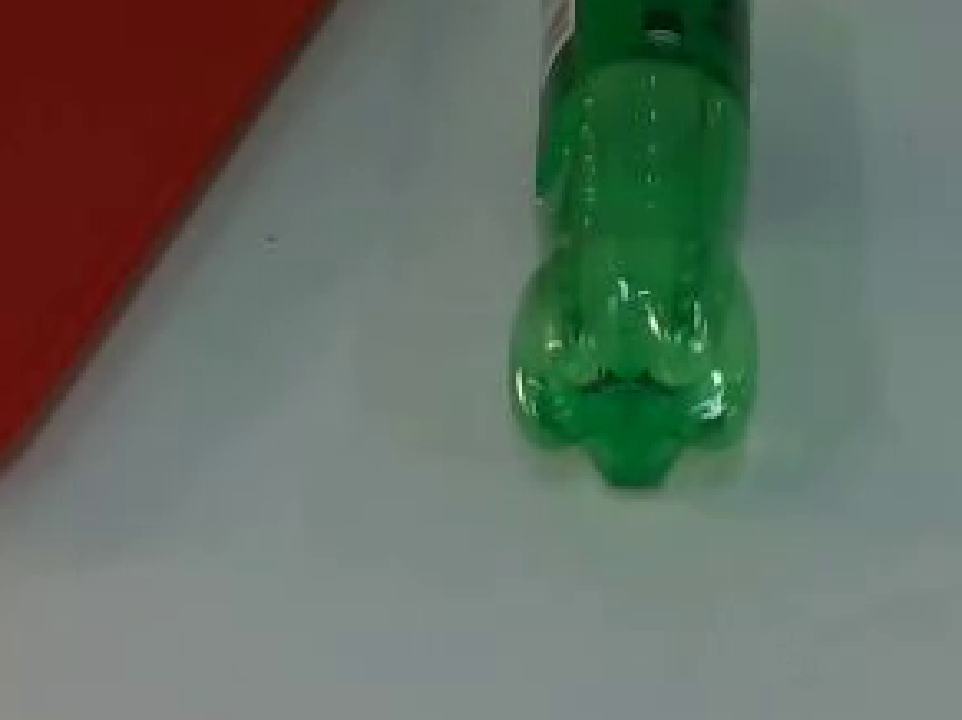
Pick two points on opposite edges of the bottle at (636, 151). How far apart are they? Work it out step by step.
Physical size ≈ 5.6 cm
Edge pixels: (537, 151), (745, 151)
Size in pixels = 745 - 537 = 208 px
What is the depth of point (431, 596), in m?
0.487
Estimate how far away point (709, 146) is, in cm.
51.0
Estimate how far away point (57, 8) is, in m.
0.641
